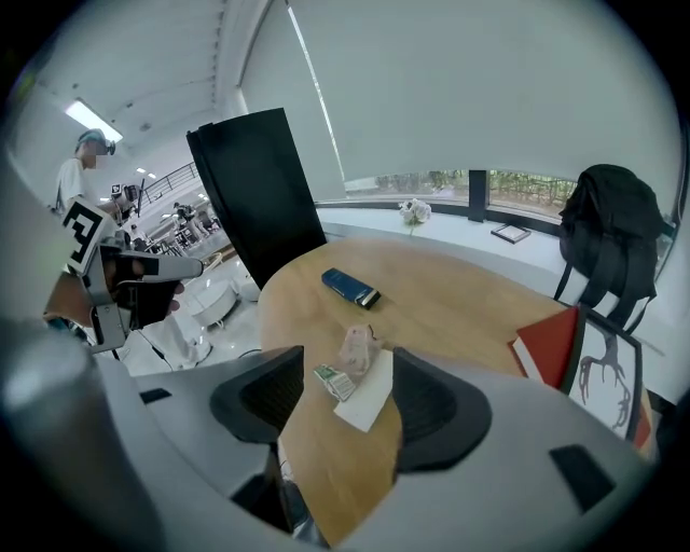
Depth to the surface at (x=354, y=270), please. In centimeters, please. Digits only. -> 44.8
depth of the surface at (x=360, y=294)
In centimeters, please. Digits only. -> 32.2
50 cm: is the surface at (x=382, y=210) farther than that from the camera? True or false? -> True
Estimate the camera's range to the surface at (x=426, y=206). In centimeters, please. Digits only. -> 71.6
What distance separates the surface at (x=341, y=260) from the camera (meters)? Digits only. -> 0.511
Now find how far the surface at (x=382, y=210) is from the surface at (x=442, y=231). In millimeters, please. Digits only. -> 513
